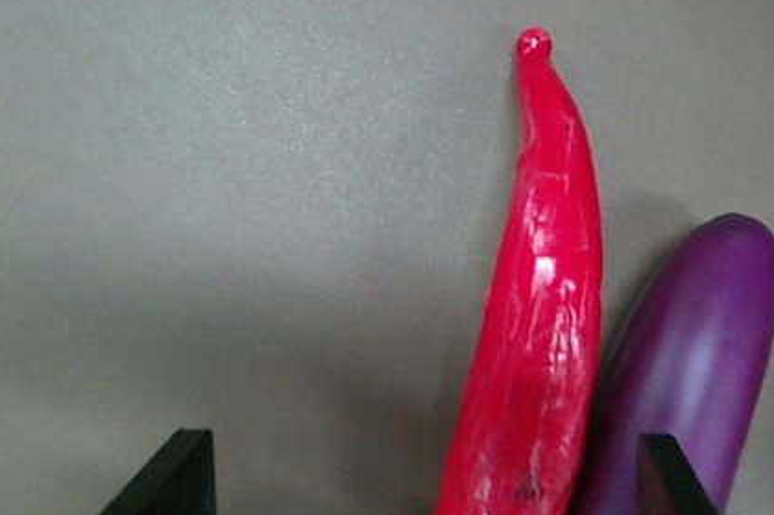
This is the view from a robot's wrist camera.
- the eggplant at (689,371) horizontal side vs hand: right
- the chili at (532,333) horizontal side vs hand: right
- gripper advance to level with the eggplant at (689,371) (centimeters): 1.2
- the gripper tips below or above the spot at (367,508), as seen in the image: above
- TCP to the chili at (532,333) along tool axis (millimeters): 6
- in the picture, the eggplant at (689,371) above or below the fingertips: above
